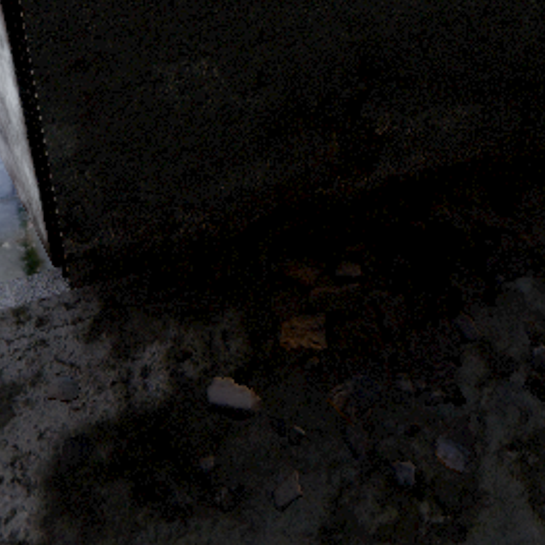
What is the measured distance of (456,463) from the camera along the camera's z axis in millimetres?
3925

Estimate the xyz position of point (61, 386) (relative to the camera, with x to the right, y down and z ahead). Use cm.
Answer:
(-113, 56, 406)

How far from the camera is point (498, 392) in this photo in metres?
4.23

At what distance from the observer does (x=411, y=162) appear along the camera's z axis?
4.77 m

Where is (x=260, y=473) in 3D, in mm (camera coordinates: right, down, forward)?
(-29, 1011, 3878)

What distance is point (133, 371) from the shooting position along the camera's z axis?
417 cm

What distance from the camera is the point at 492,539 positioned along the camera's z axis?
147 inches

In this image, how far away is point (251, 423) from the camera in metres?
4.03

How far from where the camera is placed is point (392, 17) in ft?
11.7

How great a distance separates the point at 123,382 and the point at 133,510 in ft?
2.29

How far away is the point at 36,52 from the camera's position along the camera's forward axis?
302 cm

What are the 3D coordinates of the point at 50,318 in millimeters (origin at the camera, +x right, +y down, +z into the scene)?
(-1294, 210, 4343)

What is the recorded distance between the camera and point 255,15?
325cm

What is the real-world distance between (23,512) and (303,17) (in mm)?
2818
